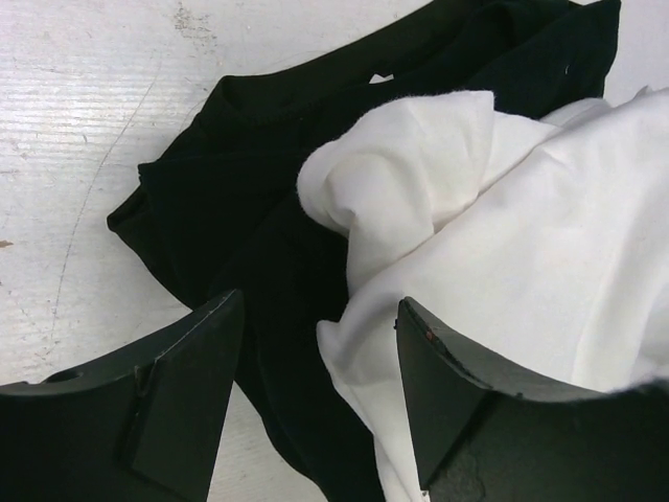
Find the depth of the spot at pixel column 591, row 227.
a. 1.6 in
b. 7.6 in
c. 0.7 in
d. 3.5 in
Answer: b.
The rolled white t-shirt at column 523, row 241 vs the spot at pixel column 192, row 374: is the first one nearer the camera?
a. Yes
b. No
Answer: b.
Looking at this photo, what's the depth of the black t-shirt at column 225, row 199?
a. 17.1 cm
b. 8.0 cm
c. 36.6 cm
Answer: a.
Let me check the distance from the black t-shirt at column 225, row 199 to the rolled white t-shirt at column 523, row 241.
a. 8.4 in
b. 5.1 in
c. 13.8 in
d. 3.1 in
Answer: b.
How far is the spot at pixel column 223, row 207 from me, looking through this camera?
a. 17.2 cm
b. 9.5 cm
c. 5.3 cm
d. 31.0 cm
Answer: a.
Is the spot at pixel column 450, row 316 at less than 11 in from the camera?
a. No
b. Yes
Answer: b.
